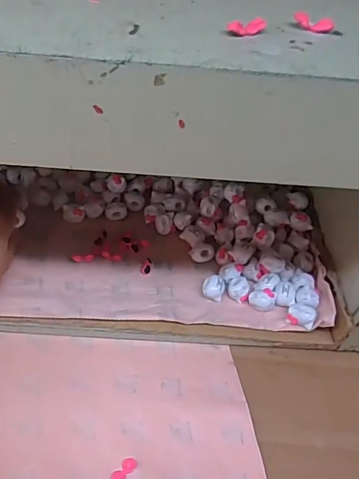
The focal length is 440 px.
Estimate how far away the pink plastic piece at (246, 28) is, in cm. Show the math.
Endpoints: (225, 30), (266, 25)
True size ≈ 2.3 cm
Size in the image = √((266 − 225)² + (30 − 25)²) = 41 px
Distance = focal length × true size ÷ size in the image = 440 × 2.3 ÷ 41 = 24.7 cm
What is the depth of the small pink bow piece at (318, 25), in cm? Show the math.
Endpoints: (293, 18), (334, 28)
True size ≈ 2.5 cm
Size in the image = √((334 − 293)² + (28 − 18)²) = 42 px
Distance = focal length × true size ÷ size in the image = 440 × 2.5 ÷ 42 = 26.2 cm
